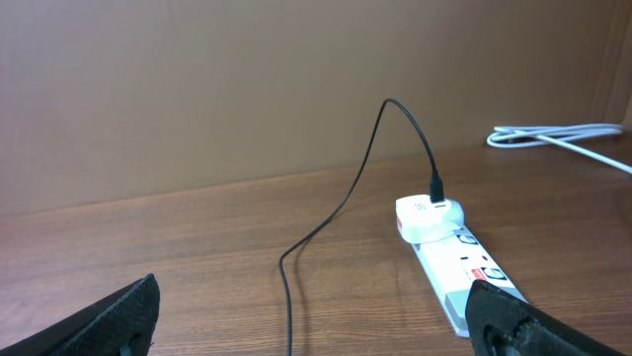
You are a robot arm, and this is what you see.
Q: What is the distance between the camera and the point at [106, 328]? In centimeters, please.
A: 7.1 centimeters
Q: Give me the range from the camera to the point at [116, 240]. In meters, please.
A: 0.520 meters
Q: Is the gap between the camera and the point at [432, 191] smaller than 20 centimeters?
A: no
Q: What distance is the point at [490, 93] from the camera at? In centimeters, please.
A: 56.8 centimeters
